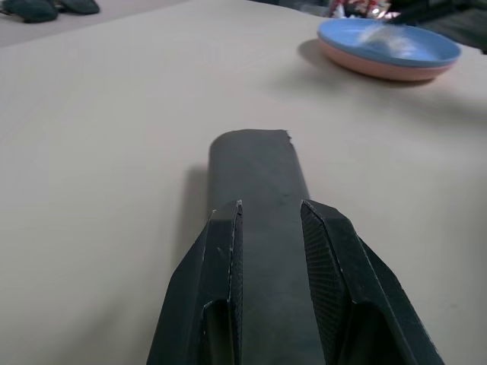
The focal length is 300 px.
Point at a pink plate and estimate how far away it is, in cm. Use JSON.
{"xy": [364, 66], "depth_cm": 36.0}
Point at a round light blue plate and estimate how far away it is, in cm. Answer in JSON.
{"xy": [435, 51], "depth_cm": 40.7}
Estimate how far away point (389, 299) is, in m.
0.060
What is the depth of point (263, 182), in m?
0.163
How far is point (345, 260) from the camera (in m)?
0.066
